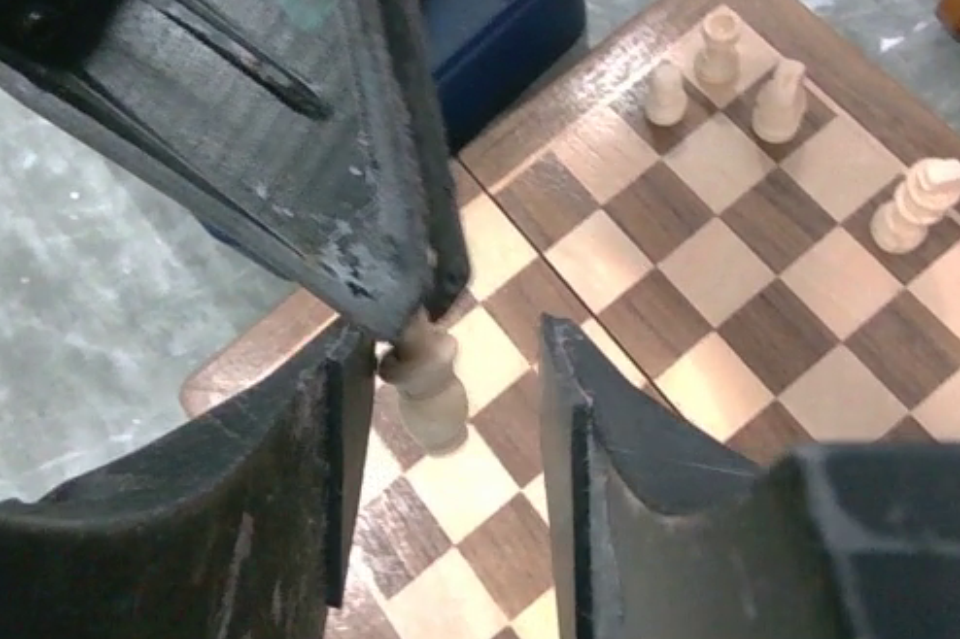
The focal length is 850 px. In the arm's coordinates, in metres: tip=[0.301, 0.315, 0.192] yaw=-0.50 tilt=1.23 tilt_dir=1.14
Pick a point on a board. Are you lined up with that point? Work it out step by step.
Board: at (677, 234)
Where the gripper would land if lowered straight down: (457, 334)
Gap right in the picture ≈ 0.047 m
Gap up in the picture ≈ 0.072 m
Picture right, in the arm's axes = (cos(yaw), sin(yaw)) = (cos(-0.50), sin(-0.50)) = (0.878, -0.479)
Picture up, in the arm's axes = (-sin(yaw), cos(yaw)) = (0.479, 0.878)
Move = gap right × picture right + gap up × picture up = 0.047 × (0.878, -0.479) + 0.072 × (0.479, 0.878) = (0.076, 0.041) m
New position = tip + move = (0.301, 0.315) + (0.076, 0.041) = (0.377, 0.356) m
Length of the move = √(0.076² + 0.041²) = 0.086 m
Lined up (within 0.02 m)? 0.086 ≥ 0.02, so no
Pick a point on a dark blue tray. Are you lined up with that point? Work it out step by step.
Dark blue tray: at (506, 20)
Where the gripper would land if lowered straight down: (457, 334)
Gap right in the picture ≈ -0.011 m (measured parallel to the ground, though from here the point appears right of the landing spot)
Gap up in the picture ≈ 0.152 m
Picture right, in the arm's axes = (cos(yaw), sin(yaw)) = (cos(-0.50), sin(-0.50)) = (0.878, -0.479)
Picture up, in the arm's axes = (-sin(yaw), cos(yaw)) = (0.479, 0.878)
Move = gap right × picture right + gap up × picture up = -0.011 × (0.878, -0.479) + 0.152 × (0.479, 0.878) = (0.063, 0.139) m
New position = tip + move = (0.301, 0.315) + (0.063, 0.139) = (0.364, 0.454) m
Length of the move = √(0.063² + 0.139²) = 0.153 m
Lined up (within 0.02 m)? 0.153 ≥ 0.02, so no
